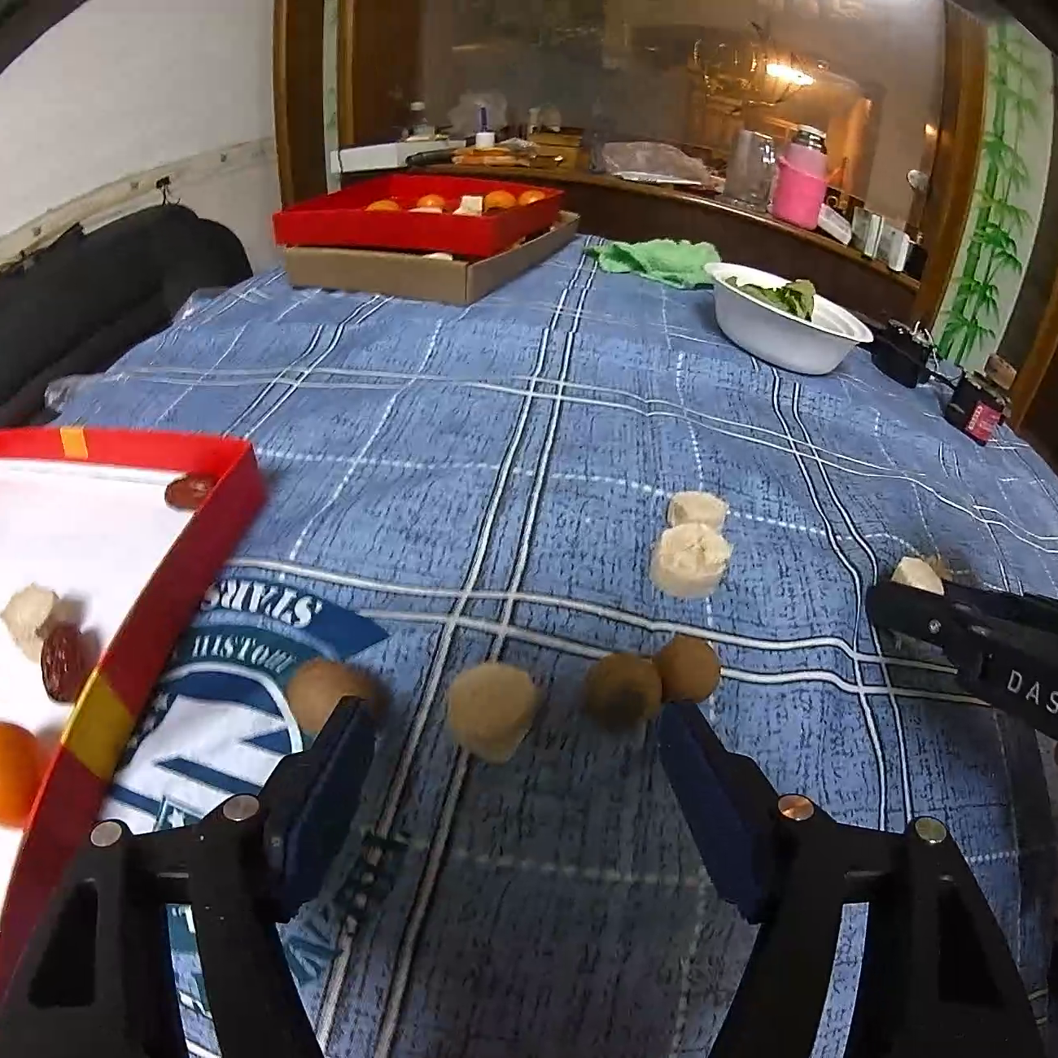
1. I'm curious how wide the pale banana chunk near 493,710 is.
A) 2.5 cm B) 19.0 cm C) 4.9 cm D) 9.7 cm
A)
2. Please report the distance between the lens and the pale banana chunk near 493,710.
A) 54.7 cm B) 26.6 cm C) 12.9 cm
C)
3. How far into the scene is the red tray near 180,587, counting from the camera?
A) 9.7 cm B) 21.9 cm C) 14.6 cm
C)
